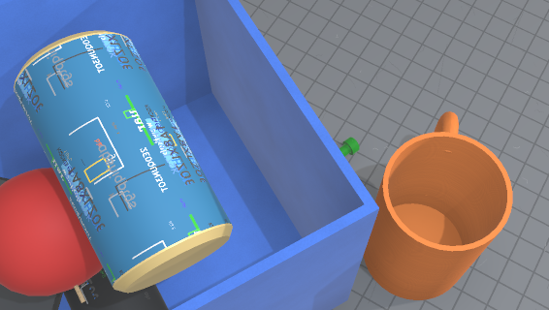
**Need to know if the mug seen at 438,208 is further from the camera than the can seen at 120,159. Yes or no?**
Yes.

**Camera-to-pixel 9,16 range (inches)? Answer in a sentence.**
I'd say 14.5 inches.

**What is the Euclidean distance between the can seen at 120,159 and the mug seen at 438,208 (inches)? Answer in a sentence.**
They're about 10.0 inches apart.

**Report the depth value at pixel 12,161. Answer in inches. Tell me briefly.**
Depth: 18.6 inches.

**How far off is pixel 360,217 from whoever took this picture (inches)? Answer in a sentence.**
I'd estimate 11.9 inches.

